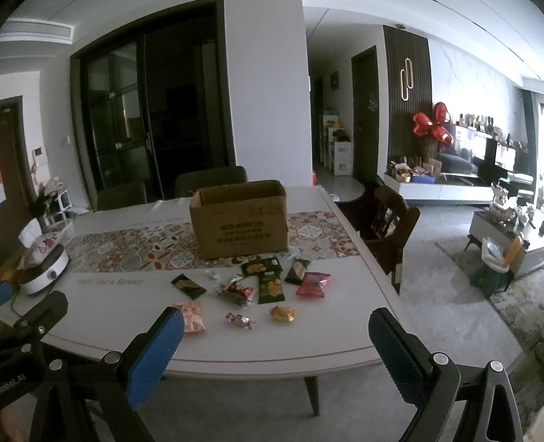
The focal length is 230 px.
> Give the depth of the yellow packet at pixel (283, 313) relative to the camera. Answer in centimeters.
Approximately 38.3 cm.
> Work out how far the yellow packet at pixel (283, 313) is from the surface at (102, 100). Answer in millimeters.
Approximately 2325 mm.
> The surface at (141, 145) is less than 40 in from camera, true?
No.
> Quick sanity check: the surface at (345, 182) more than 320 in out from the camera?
No.
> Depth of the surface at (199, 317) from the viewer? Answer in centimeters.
Approximately 38.2 cm.
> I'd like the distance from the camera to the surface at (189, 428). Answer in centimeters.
Approximately 63.7 cm.
